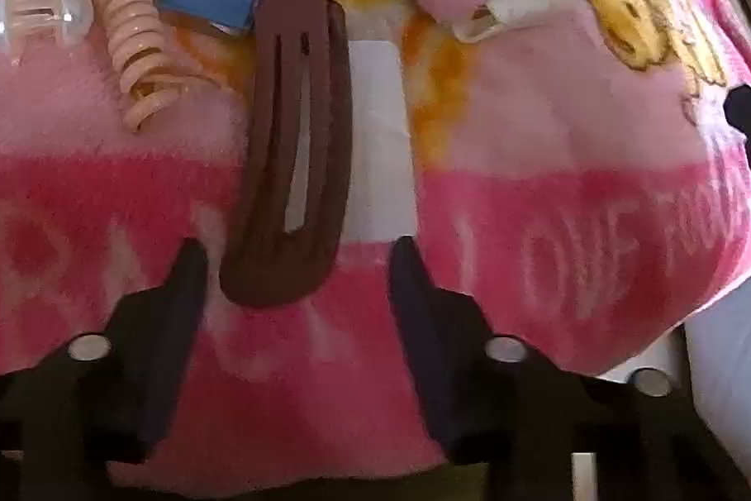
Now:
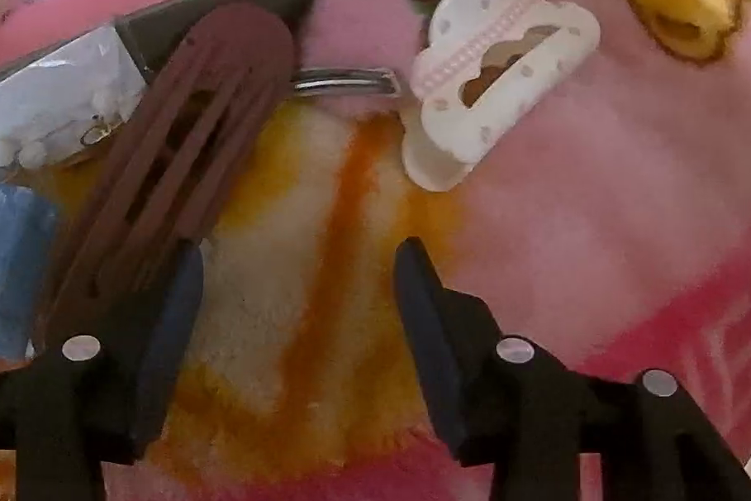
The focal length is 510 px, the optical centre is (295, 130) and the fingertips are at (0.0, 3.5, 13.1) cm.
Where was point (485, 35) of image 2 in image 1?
out of view
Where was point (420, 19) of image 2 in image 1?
out of view
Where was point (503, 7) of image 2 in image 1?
out of view
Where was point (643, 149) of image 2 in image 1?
[588, 87]
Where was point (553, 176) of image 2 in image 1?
[533, 69]
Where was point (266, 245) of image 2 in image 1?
[374, 21]
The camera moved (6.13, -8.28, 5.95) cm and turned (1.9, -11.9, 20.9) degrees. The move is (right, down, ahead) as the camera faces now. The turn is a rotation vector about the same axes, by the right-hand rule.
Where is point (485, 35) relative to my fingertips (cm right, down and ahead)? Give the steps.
Same point in image 1: out of view, so can't triangulate
Estimated depth ≈ 13.6 cm
Right of the camera ≈ 5.4 cm
Down from the camera ≈ -2.7 cm
From the fingertips = (right, down, depth) − fingertips = (5.4, -2.7, 13.6) − (0.0, 3.5, 13.1) = (5.4, -6.2, 0.5) cm
Between the fingers? no
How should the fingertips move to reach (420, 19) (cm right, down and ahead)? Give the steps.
Same point in image 1: out of view, so can't triangulate
Estimated depth ≈ 13.6 cm
Right of the camera ≈ 3.5 cm
Down from the camera ≈ -3.1 cm
From the fingertips = (right, down, depth) − fingertips = (3.5, -3.1, 13.6) − (0.0, 3.5, 13.1) = (3.5, -6.6, 0.5) cm
Between the fingers? no
